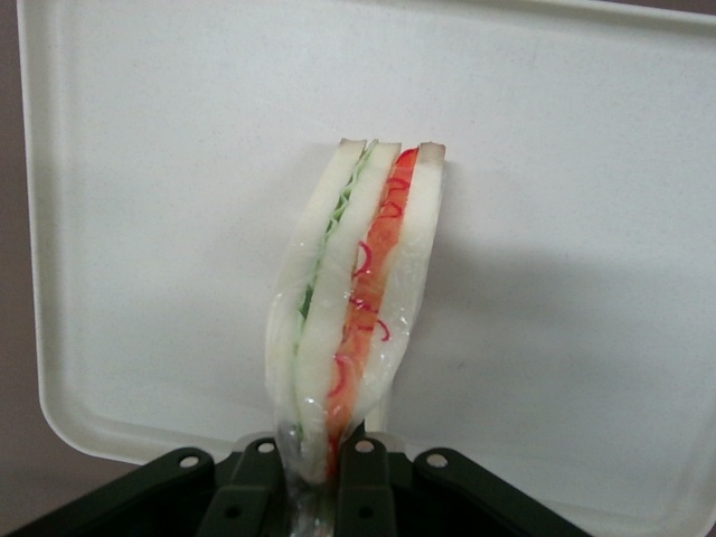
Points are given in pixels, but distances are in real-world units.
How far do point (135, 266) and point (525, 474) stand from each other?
9.63 inches

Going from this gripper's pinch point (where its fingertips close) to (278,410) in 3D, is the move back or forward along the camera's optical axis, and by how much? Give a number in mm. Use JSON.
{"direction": "back", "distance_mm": 31}

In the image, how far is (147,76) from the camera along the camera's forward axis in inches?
8.20

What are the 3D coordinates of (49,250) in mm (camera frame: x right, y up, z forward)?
(-168, 13, 232)

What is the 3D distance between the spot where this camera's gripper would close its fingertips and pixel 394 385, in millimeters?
80

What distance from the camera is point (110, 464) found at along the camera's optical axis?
27.0 cm

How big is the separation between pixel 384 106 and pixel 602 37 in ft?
0.322

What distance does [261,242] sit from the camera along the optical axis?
8.82 inches

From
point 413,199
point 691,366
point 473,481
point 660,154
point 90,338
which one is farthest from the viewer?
point 90,338

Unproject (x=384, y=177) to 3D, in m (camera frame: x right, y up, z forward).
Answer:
(0.010, 0.040, 0.180)

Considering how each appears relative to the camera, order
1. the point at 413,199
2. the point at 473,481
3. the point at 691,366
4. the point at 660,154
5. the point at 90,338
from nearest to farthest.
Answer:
the point at 473,481, the point at 413,199, the point at 660,154, the point at 691,366, the point at 90,338

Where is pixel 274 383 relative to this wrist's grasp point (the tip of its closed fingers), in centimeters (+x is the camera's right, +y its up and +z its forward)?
(-1.5, 1.9, -2.9)

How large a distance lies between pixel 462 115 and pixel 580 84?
0.053 metres

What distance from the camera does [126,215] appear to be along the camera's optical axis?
227mm

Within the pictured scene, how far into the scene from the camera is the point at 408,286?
15.0 centimetres

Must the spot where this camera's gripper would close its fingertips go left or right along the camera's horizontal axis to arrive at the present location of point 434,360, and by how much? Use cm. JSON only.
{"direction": "right", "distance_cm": 5.1}

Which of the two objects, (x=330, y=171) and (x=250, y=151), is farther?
(x=250, y=151)

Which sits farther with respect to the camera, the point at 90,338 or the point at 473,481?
the point at 90,338

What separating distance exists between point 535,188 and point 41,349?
277 millimetres

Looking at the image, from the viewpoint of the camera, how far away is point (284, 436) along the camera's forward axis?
0.123m

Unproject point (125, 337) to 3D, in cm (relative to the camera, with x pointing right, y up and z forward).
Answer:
(-13.3, -3.6, 24.5)

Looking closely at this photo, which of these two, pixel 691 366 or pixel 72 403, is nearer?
pixel 691 366

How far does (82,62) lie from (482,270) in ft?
0.723

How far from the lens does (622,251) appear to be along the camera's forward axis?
20.8cm

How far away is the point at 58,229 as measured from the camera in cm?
23.0

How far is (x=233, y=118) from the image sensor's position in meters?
0.210

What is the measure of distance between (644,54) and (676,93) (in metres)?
0.022
